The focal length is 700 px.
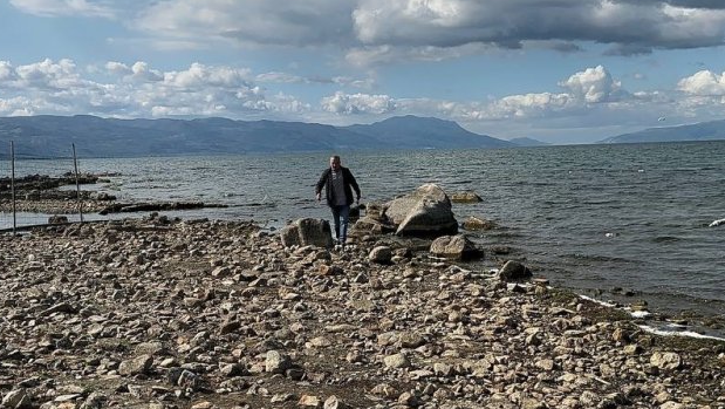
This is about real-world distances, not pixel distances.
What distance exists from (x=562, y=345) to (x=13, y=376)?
844 centimetres

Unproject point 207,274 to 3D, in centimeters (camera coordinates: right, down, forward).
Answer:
(-396, 180, 1758)

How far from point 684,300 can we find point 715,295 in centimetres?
93

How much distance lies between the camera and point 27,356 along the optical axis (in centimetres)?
986

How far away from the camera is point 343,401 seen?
28.1ft

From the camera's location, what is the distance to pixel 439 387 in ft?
30.4

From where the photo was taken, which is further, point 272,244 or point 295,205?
point 295,205

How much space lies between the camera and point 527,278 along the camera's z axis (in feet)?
62.3

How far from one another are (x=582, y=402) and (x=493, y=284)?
846cm

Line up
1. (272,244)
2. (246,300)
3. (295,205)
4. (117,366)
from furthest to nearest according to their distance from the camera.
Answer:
(295,205)
(272,244)
(246,300)
(117,366)

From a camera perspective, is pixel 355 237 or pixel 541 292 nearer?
pixel 541 292

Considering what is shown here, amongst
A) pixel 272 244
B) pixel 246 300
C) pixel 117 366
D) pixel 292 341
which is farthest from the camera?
pixel 272 244

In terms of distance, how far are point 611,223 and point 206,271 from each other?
809 inches

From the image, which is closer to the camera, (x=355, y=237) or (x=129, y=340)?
(x=129, y=340)

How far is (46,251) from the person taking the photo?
22.0 metres

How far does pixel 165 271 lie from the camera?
18.3 meters

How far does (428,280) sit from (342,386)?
873 cm

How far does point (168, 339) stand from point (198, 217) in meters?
29.3

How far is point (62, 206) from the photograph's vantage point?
45.6 metres

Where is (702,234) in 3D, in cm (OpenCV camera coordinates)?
(1267, 118, 2736)

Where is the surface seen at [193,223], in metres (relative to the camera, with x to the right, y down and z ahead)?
(-8.32, 0.93, 33.93)

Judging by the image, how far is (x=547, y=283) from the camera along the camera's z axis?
60.3 ft

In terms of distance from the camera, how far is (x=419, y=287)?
16763 mm
